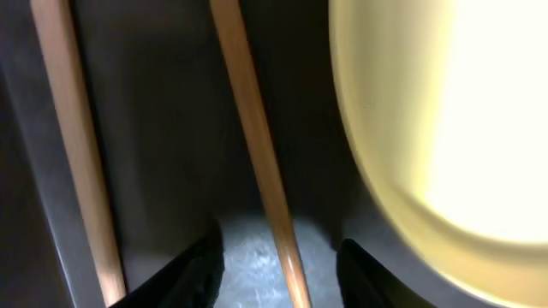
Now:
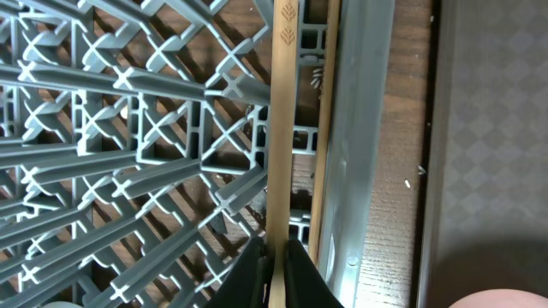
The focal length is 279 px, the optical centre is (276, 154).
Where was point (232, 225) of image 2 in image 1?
out of view
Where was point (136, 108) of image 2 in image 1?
out of view
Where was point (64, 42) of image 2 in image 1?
out of view
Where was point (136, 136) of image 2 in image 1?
out of view
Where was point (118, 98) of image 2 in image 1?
out of view
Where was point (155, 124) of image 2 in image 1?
out of view
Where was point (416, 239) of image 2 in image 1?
out of view
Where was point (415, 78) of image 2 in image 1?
out of view
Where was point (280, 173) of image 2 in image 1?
moved
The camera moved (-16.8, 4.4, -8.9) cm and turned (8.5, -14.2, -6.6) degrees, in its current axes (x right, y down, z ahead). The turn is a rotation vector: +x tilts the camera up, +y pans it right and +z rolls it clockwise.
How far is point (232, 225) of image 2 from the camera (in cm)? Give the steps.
In image 1: out of view, so can't triangulate
Depth ≈ 22.0 cm
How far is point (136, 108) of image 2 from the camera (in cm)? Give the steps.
In image 1: out of view, so can't triangulate
Depth ≈ 21.2 cm
